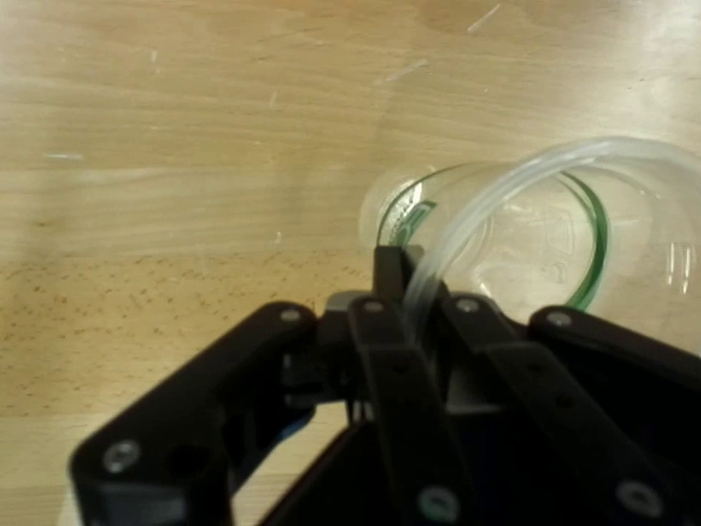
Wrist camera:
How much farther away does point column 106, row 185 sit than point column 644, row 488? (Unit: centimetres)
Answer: 17.4 centimetres
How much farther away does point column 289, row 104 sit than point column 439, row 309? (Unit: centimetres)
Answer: 11.5 centimetres
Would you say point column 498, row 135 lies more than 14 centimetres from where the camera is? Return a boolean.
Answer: true
